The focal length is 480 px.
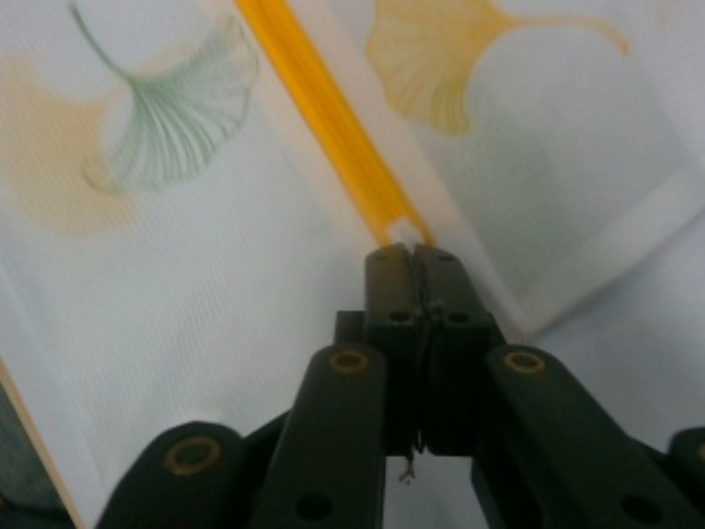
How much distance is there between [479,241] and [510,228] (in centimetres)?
1.4

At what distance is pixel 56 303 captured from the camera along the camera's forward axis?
14.4cm

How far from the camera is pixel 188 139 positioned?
0.450ft

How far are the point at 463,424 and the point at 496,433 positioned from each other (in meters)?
0.011

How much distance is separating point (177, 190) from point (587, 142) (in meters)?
0.114

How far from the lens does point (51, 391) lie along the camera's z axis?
0.149m

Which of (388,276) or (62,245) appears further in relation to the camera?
(62,245)

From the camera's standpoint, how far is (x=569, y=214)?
0.127 metres

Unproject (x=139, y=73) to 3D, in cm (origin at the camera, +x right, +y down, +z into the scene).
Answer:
(-6.0, -5.4, 13.6)

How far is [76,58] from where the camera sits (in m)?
0.137

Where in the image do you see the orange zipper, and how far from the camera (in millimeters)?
[329,117], 135 millimeters

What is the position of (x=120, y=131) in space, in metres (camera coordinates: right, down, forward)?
(-0.067, -0.038, 0.138)

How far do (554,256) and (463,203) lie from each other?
0.029 metres

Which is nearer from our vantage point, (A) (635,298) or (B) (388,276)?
(B) (388,276)

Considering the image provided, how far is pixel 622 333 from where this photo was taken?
125 millimetres

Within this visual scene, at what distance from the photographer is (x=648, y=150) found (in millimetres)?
124

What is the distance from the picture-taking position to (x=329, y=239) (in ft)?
0.419
